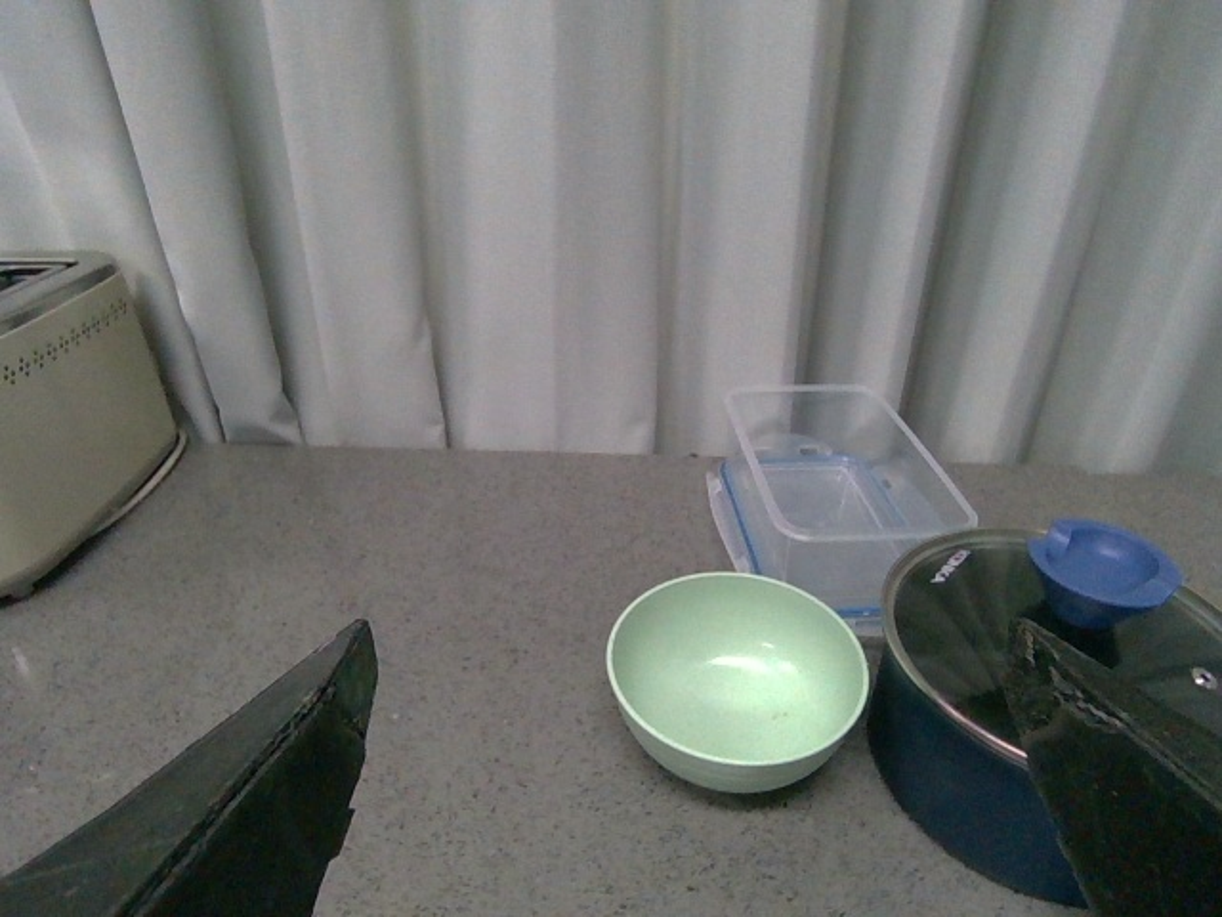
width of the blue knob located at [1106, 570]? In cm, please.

roughly 5.1 centimeters

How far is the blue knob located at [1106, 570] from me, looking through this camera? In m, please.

I'd say 0.333 meters.

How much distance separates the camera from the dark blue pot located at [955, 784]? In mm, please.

Roughly 336 millimeters.

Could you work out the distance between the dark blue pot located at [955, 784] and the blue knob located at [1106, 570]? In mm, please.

Roughly 116 millimeters.

